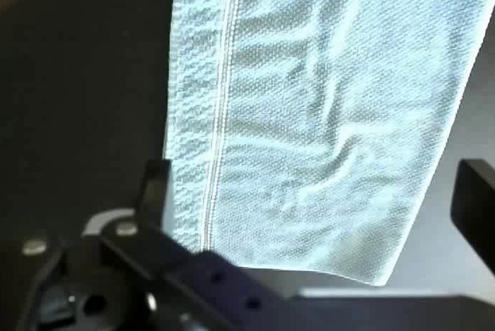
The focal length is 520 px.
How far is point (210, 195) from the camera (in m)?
0.64
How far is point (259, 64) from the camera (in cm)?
54.9
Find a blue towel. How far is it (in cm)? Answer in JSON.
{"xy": [324, 37], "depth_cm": 53.8}
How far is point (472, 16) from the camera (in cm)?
54.6
